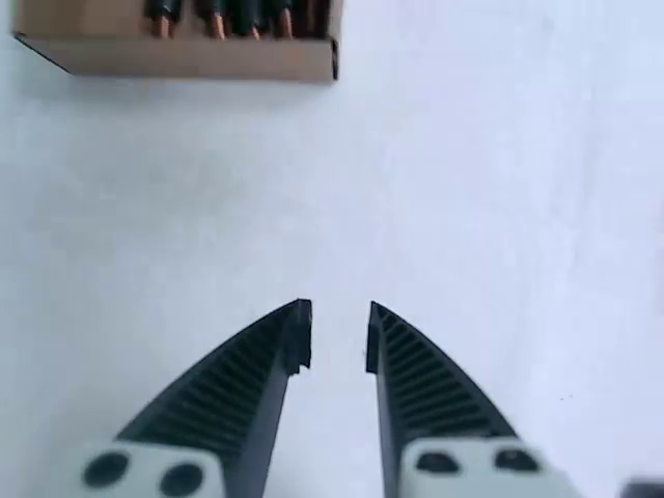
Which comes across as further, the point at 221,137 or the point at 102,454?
the point at 221,137

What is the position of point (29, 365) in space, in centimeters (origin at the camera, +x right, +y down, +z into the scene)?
(-17.2, 6.4, 25.8)

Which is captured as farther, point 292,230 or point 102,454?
point 292,230

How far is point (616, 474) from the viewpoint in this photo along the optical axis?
249mm

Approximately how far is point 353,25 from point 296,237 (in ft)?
0.40

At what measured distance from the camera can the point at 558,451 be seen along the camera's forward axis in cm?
25.0

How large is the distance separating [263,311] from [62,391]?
118 millimetres

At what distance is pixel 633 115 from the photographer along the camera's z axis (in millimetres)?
256

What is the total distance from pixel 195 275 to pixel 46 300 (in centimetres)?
8.4

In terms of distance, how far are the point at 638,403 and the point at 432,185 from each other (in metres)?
0.16

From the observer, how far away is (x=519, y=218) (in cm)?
25.5

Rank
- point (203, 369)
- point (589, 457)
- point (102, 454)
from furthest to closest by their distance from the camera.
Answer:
point (589, 457), point (203, 369), point (102, 454)

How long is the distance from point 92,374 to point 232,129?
0.15 meters

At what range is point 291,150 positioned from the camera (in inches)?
10.19

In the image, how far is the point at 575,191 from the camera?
0.26 meters

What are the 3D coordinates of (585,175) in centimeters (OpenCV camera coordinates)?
(13.2, -4.0, 25.5)

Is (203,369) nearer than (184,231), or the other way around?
(203,369)

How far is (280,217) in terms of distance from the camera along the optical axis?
258mm

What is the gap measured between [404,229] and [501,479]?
0.621ft

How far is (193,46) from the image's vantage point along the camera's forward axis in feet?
0.73

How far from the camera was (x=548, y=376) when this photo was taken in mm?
251

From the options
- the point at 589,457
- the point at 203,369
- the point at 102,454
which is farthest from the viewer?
the point at 589,457

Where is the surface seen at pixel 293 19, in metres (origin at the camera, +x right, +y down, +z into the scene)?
(-0.027, -0.126, 0.257)
